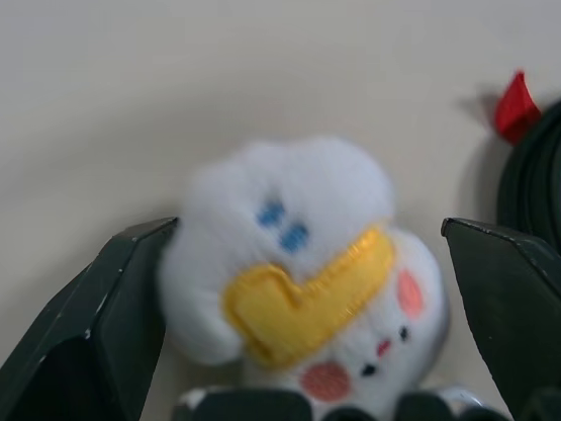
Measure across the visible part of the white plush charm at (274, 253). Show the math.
True size ≈ 6.4 cm
Opposite edges: (181, 208), (443, 334)
Size in pixels = √((443 - 181)² + (334 - 208)²) = 291 px
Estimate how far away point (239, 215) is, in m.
0.08
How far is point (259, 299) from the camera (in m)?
0.07
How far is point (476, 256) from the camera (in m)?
0.09
